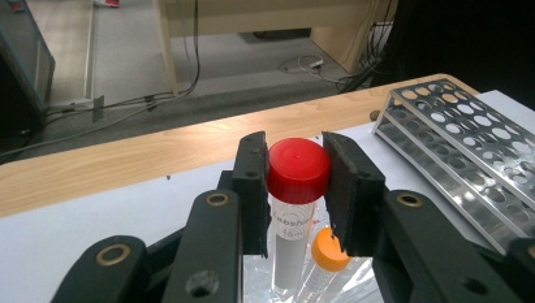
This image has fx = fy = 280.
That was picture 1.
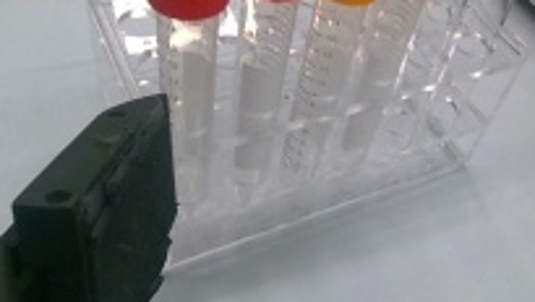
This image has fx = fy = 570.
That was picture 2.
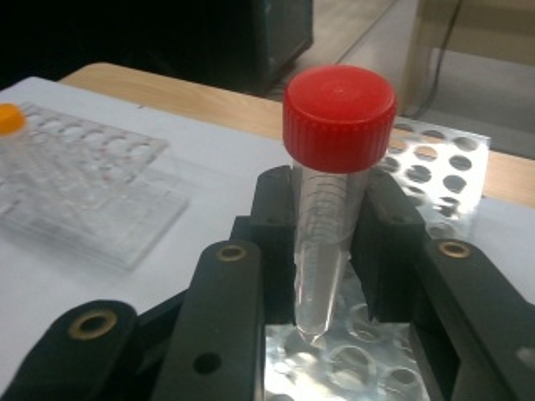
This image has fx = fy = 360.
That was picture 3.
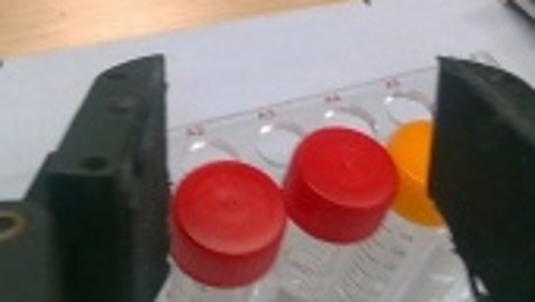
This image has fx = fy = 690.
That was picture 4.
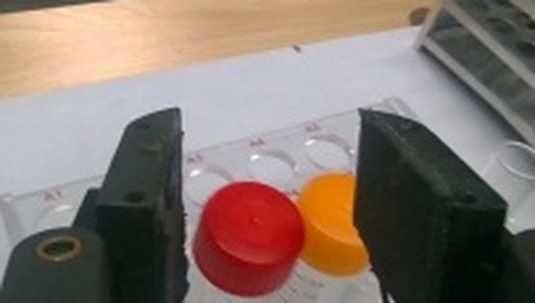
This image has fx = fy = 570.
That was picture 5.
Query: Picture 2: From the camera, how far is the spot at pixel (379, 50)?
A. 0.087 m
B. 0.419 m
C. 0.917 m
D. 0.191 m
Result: D. 0.191 m
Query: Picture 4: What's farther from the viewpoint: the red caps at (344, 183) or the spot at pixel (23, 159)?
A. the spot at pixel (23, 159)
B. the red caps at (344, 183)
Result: A. the spot at pixel (23, 159)
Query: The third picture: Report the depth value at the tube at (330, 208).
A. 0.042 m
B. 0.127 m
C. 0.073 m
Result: C. 0.073 m
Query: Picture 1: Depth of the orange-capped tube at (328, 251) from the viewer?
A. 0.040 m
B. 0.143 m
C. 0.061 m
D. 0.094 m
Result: B. 0.143 m
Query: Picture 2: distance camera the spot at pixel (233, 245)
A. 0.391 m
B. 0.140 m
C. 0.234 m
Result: C. 0.234 m
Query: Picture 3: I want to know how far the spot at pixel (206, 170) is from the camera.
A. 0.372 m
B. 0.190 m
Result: A. 0.372 m
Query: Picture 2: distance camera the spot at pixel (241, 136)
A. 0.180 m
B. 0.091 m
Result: A. 0.180 m
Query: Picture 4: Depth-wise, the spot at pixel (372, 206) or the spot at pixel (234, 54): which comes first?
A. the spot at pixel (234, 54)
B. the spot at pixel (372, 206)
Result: B. the spot at pixel (372, 206)
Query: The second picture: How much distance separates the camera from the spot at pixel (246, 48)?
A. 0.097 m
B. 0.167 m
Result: B. 0.167 m
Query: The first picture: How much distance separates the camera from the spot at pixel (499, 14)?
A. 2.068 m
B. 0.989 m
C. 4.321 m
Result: B. 0.989 m
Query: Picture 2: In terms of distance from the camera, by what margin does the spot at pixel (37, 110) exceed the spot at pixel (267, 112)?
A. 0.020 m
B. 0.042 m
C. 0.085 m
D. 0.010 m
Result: C. 0.085 m
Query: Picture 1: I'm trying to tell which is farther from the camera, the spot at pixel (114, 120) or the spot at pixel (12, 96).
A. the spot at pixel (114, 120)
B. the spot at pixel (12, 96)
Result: A. the spot at pixel (114, 120)
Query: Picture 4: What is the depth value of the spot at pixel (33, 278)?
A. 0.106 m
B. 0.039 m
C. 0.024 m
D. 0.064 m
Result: D. 0.064 m
